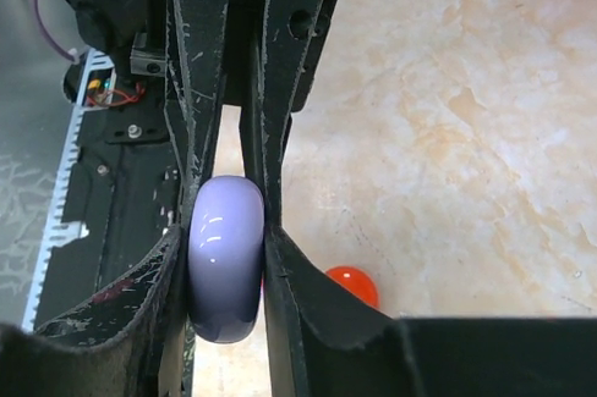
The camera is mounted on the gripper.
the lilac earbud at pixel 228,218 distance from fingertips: 1.0 inches.
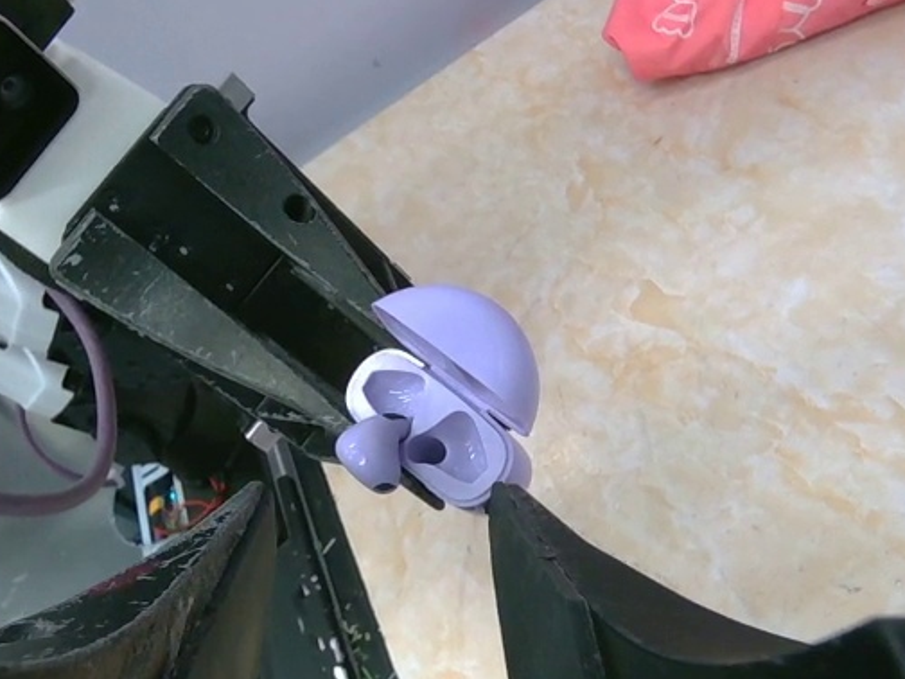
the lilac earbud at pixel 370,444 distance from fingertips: 0.5 inches.
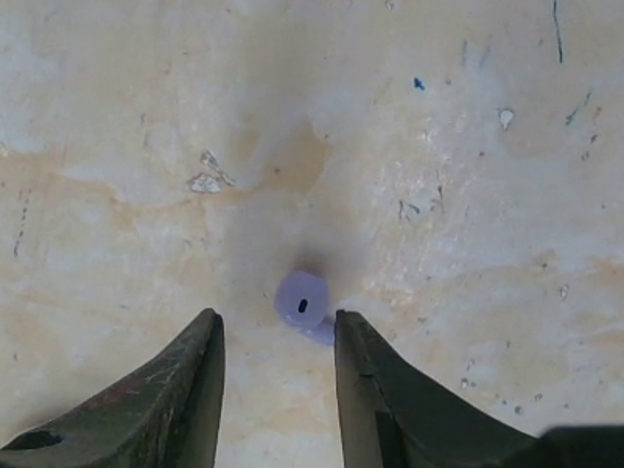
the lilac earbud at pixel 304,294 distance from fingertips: 1.1 inches.
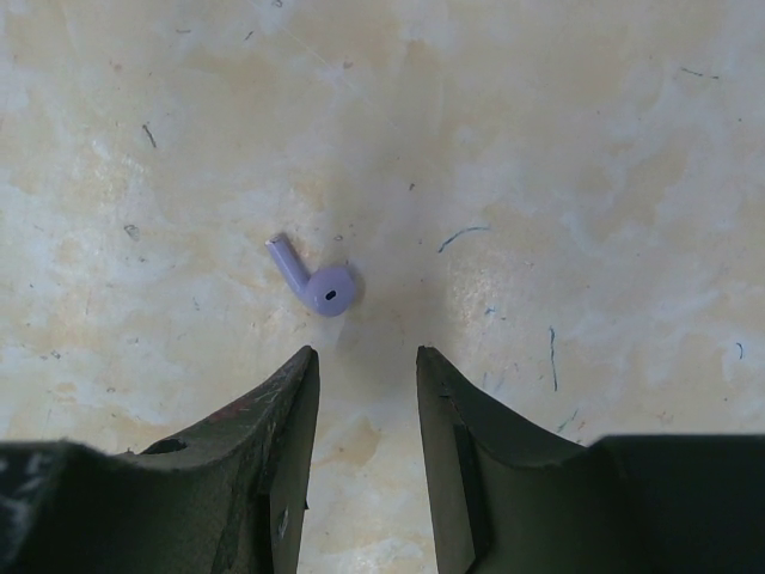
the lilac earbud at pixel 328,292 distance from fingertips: 1.0 inches.
